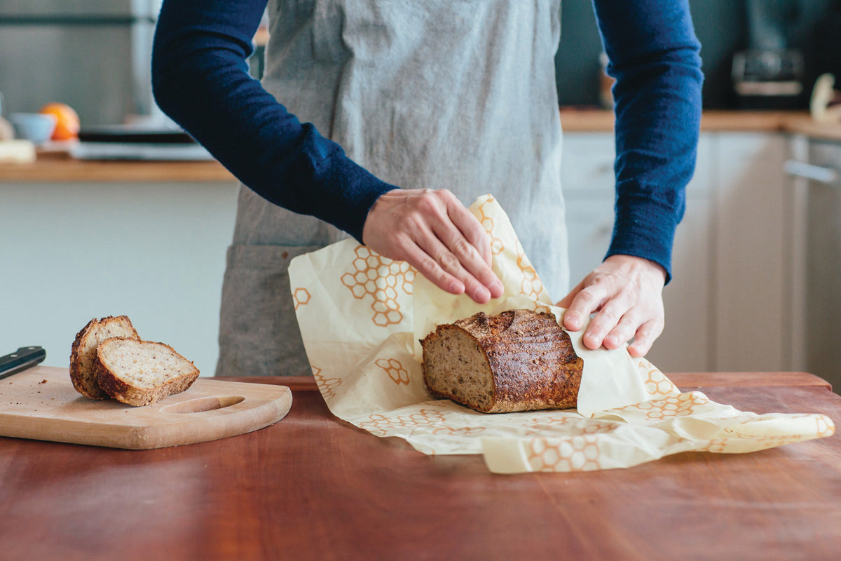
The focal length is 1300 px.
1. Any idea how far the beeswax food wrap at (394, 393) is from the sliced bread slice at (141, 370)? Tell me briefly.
Roughly 0.26 meters.
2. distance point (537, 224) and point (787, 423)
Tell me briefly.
About 0.50 meters.
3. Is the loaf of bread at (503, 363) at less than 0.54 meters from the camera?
no
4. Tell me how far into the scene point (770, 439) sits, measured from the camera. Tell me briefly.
Somewhere near 1.15 meters.
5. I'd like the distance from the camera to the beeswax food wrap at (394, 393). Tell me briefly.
Approximately 1.35 meters.
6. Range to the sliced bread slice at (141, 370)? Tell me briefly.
Looks like 1.30 meters.
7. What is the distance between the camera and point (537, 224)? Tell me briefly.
Depth: 1.58 meters.
